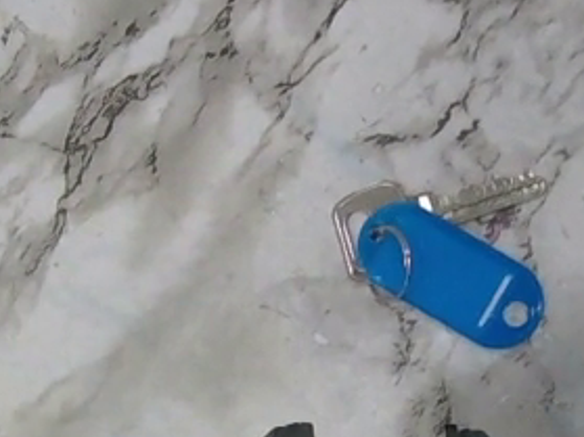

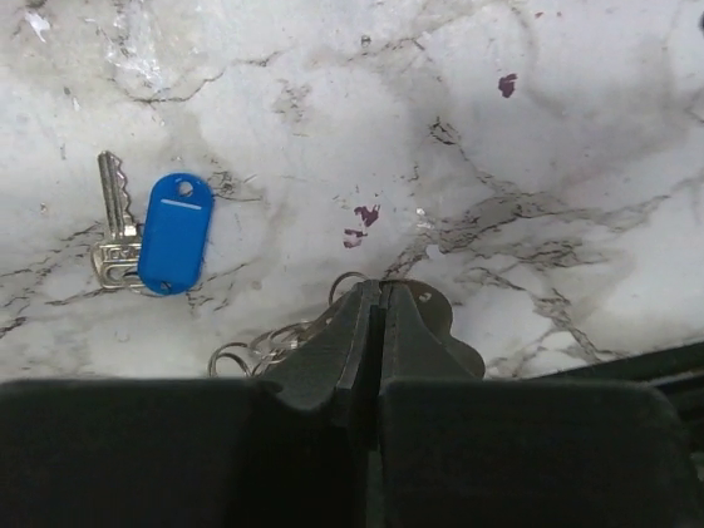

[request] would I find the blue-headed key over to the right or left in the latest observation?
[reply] left
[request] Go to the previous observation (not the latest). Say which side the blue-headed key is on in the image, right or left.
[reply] right
